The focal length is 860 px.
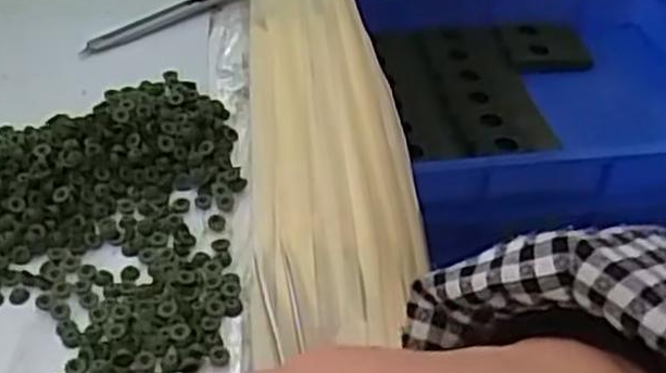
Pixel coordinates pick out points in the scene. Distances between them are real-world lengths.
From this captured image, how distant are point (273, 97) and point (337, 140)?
0.036 m

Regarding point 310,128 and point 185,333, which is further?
point 310,128

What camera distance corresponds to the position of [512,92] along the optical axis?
1.087 meters

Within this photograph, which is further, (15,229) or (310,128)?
(310,128)

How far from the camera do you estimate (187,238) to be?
32.9 centimetres

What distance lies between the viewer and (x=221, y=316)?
30.3 cm

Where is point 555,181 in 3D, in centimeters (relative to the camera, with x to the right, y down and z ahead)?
(22.0, -0.7, 91.3)

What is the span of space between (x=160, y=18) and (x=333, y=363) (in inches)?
11.46

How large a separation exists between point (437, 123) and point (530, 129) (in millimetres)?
104

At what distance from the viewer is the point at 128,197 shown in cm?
34.4

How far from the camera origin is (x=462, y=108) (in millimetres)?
1042

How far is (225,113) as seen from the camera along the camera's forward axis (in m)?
0.392

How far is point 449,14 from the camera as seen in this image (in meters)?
1.158

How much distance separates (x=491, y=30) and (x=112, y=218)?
0.919m

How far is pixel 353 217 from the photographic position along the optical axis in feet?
1.111

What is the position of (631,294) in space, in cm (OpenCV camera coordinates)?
(7.2, 2.6, 22.9)

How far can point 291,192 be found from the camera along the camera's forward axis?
33.7 cm

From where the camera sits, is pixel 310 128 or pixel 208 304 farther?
pixel 310 128

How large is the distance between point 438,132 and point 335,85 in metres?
0.613

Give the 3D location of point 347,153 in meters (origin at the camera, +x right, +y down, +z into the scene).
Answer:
(0.005, -0.014, 0.367)

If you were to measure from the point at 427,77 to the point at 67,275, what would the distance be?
82.5 centimetres
